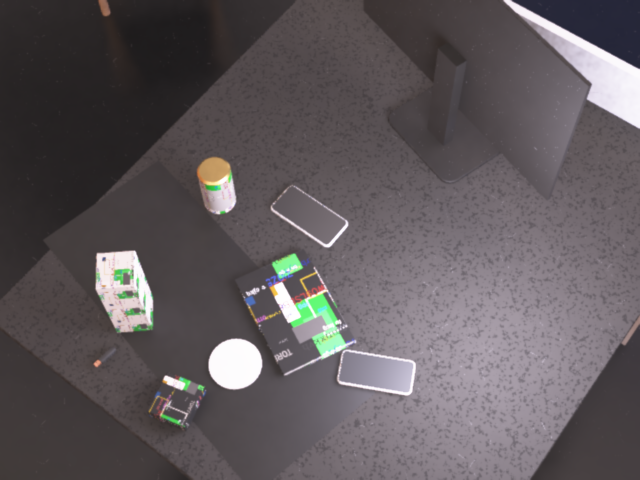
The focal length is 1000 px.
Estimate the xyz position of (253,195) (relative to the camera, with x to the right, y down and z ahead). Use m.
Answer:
(-0.139, -0.093, 2.088)

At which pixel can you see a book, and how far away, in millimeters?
[294,312], 1945 millimeters

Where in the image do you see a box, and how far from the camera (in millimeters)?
[176,401], 1847 millimeters

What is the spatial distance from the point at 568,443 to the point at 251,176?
125.4 cm

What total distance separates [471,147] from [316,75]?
1.266ft

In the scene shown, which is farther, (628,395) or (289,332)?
(628,395)

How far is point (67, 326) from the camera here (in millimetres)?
1955

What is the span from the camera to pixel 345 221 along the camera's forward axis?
6.714ft

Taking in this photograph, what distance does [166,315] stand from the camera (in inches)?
77.24

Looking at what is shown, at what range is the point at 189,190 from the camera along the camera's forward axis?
209.6 centimetres

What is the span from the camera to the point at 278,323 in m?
1.934

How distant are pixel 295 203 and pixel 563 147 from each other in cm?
57.1

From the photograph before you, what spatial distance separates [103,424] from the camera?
279.7 cm

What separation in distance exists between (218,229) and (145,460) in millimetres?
974

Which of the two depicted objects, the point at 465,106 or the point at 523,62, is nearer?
the point at 523,62

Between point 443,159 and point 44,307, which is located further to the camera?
point 443,159

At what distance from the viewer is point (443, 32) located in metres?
1.916

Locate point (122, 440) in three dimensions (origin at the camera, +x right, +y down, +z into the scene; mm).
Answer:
(-547, 555, 2774)

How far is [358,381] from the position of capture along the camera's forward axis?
6.178 feet
